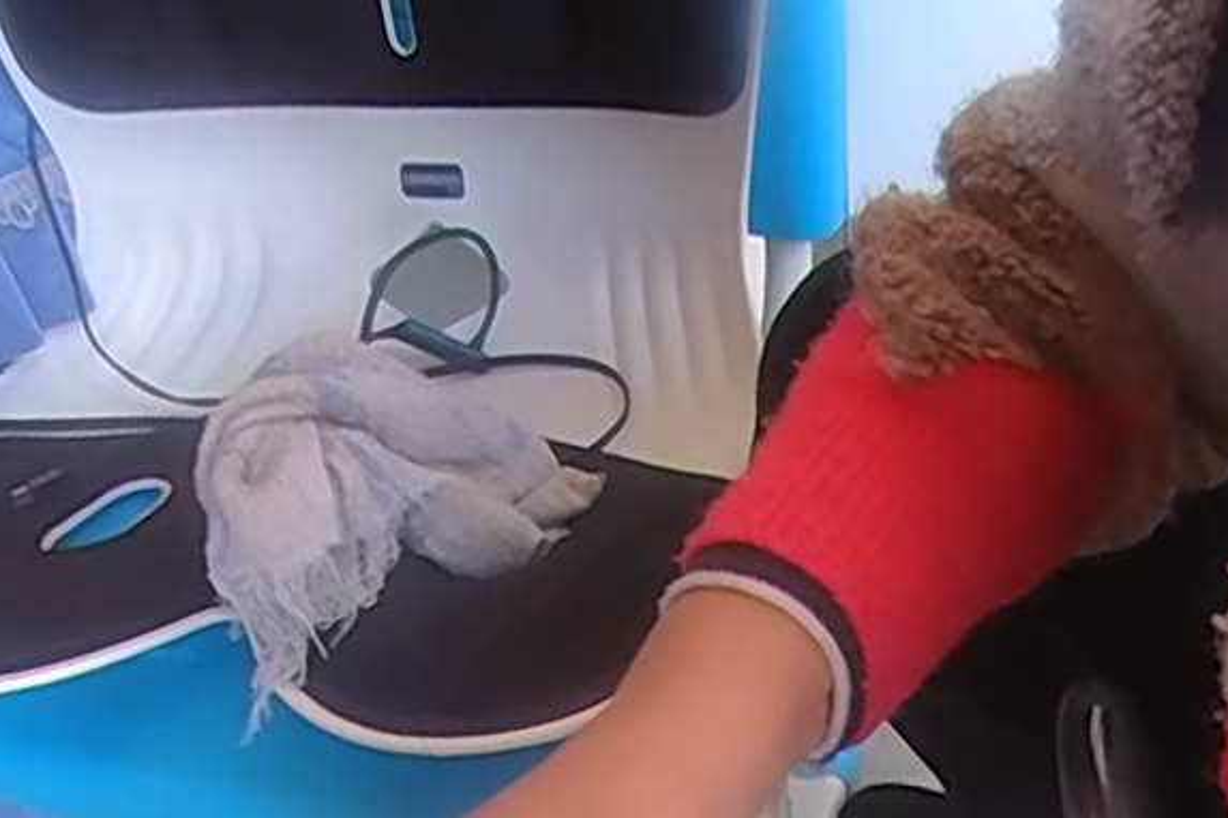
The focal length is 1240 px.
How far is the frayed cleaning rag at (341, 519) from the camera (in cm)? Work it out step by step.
Edge pixels: (250, 710), (603, 485)
True size ≈ 16.6 cm
Apparent size = √((603 - 250)² + (710 - 485)²) = 419 px
Distance from the camera = focal length × true size / apparent size = 1240 × 16.6 / 419 = 49.1 cm
